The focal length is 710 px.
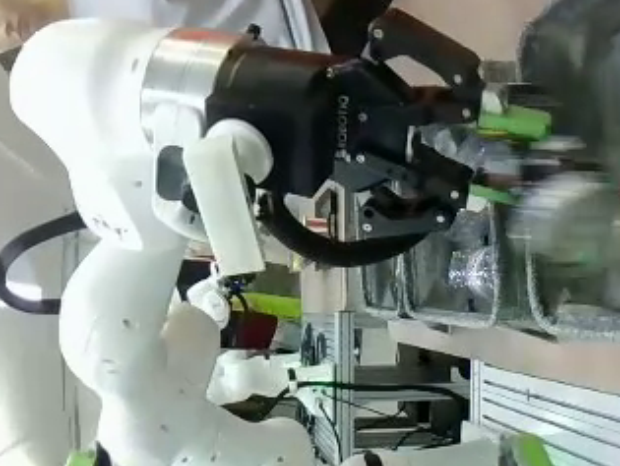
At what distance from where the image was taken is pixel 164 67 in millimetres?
409

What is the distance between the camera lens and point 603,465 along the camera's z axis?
770 millimetres

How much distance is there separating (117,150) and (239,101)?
102 millimetres

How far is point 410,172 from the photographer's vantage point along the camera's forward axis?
39.6cm

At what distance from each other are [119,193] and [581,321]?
317mm

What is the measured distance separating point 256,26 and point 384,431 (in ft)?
6.07

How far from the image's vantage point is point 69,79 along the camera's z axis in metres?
0.43

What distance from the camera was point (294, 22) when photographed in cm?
127.7

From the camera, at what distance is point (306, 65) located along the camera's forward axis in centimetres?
38.3

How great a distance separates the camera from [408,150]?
39.3 cm

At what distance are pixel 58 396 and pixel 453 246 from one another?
493.8 centimetres

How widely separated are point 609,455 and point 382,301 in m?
0.46

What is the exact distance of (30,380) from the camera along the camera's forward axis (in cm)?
449.8

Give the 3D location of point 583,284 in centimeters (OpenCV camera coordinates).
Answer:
(20.2, 3.6, 49.8)

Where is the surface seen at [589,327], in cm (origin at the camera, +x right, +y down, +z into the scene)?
(17.4, 5.7, 41.7)

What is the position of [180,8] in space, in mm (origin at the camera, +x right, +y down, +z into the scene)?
(-236, -413, 1249)

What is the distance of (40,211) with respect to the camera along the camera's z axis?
16.582 feet

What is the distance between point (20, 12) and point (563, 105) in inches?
44.34
